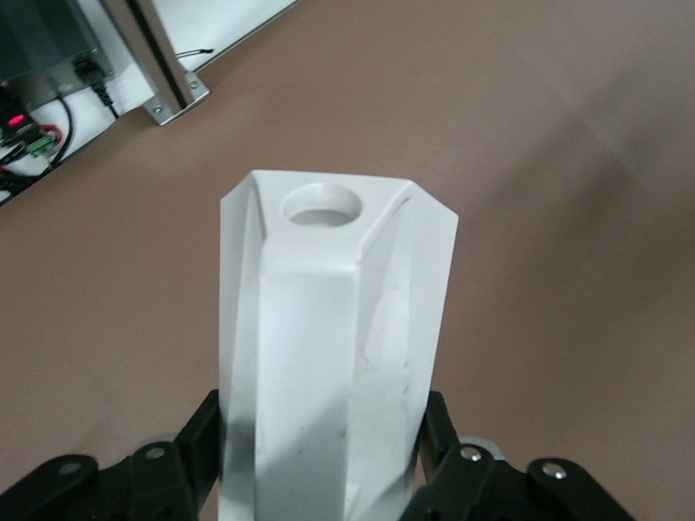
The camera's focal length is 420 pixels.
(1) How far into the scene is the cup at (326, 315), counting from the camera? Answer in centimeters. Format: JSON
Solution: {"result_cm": 9.6}
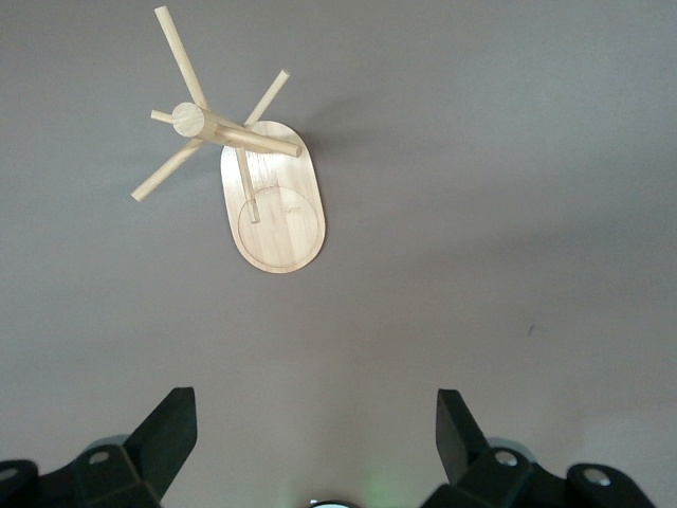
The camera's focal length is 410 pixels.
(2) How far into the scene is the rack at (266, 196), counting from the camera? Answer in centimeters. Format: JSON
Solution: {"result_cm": 59.2}
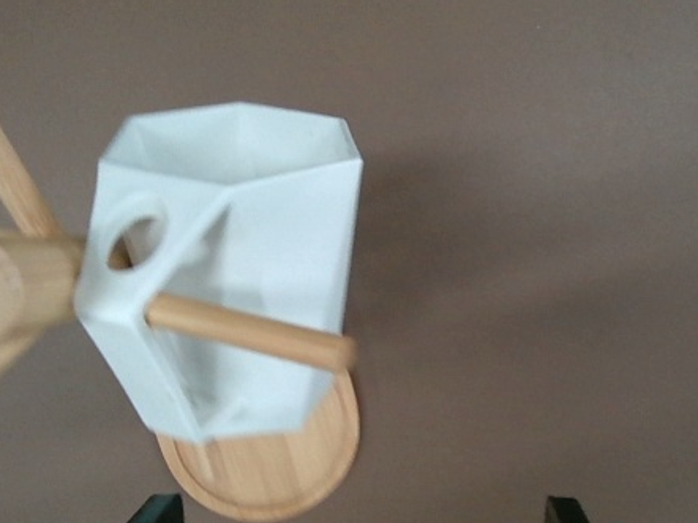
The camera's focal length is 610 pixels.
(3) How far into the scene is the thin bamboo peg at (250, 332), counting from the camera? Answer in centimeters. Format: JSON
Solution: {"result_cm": 15.5}
